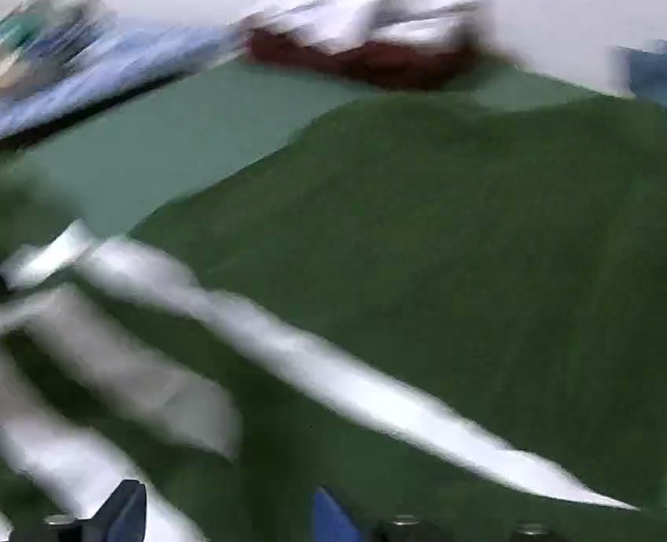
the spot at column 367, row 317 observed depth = 12.3 in
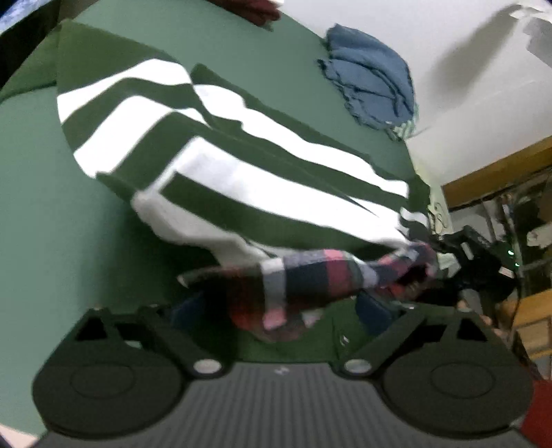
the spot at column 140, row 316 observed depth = 3.4 in
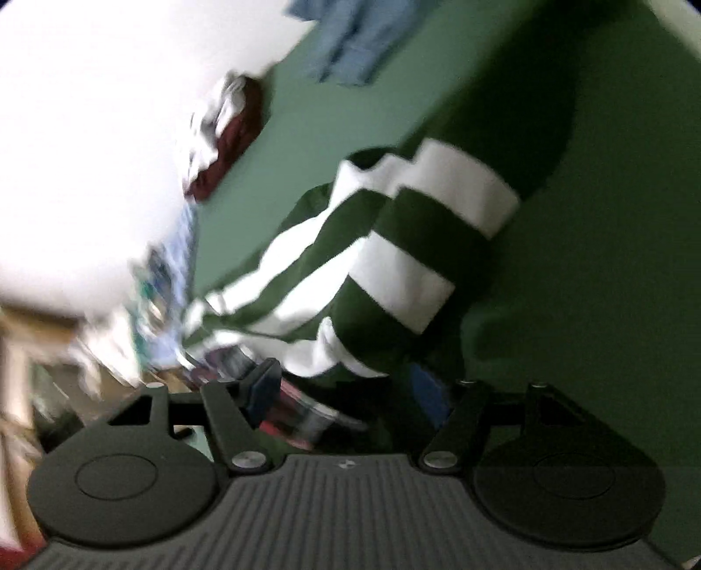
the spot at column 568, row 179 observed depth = 6.1 in
